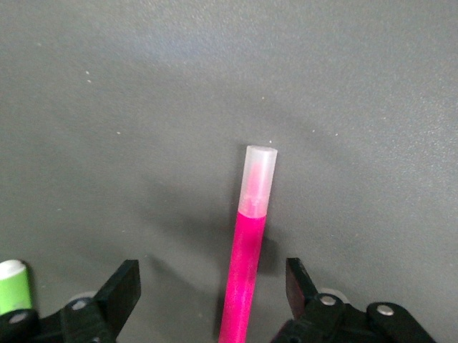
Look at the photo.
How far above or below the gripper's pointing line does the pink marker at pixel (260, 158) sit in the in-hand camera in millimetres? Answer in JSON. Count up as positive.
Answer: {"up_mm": 72}
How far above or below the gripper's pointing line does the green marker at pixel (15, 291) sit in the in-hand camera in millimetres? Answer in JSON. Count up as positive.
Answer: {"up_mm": -8}
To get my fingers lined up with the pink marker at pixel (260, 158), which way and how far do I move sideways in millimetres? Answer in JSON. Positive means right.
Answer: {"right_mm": 25}
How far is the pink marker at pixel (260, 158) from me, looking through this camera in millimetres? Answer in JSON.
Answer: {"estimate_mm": 136}
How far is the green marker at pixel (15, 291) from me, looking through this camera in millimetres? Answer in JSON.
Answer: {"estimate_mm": 165}
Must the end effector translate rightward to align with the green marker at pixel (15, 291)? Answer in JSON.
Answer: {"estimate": false}
